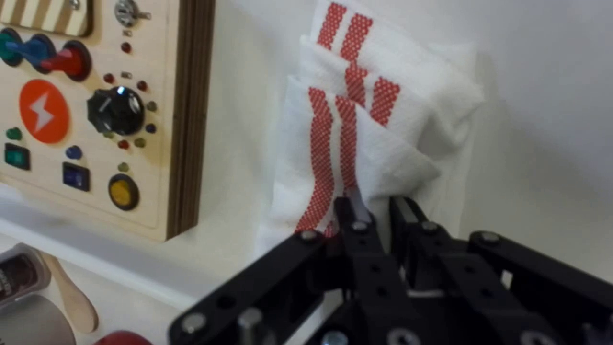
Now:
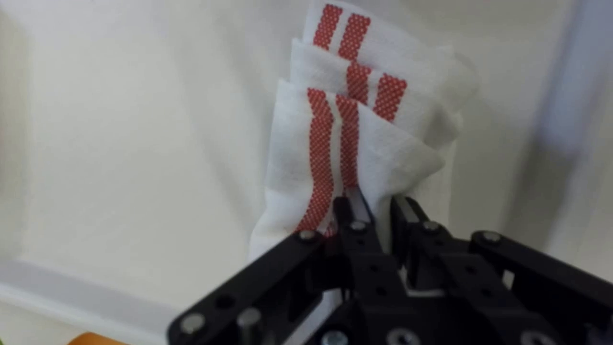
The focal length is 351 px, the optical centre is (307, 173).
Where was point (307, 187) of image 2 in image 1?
moved
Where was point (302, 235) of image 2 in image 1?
on the gripper
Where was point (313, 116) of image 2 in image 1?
moved
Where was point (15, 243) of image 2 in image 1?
[235, 264]
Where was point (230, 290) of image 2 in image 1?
on the gripper
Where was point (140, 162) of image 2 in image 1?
hidden
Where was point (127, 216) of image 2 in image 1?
hidden
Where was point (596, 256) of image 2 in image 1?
out of view
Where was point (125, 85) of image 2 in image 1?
hidden
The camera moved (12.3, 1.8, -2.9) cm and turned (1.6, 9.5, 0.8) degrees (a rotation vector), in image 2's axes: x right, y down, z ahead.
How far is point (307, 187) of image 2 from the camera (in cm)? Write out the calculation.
Match in image 1: it moved, so can't triangulate
Depth ≈ 16.5 cm
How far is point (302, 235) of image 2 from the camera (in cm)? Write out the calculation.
Match in image 1: it moves with the camera, so can't triangulate
Depth ≈ 11.9 cm
